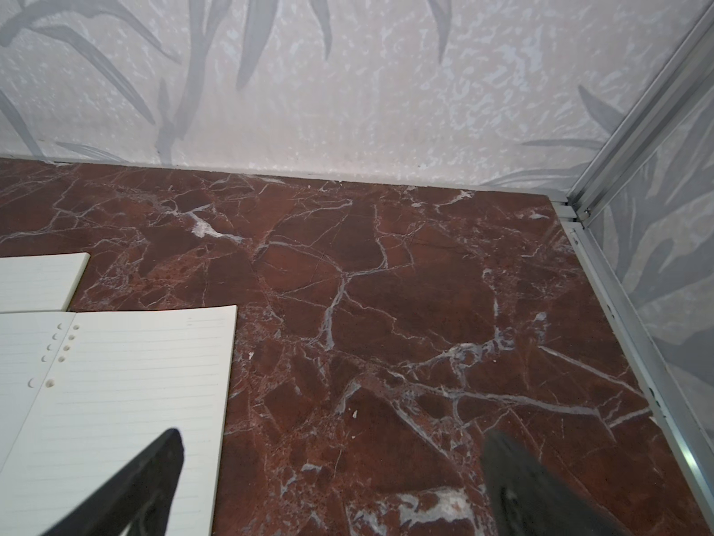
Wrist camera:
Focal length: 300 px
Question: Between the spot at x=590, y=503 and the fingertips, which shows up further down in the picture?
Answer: In the picture, the spot at x=590, y=503 appears further down.

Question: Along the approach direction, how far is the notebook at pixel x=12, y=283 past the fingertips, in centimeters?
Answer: About 20.2 cm.

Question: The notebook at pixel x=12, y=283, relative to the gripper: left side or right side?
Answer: Looks like left.

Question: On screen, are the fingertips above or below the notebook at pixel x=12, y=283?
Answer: In the shot, the fingertips are below the notebook at pixel x=12, y=283.

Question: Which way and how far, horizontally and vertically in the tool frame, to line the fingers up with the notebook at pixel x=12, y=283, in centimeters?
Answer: Move the gripper 32.9 cm left and 6.1 cm down.

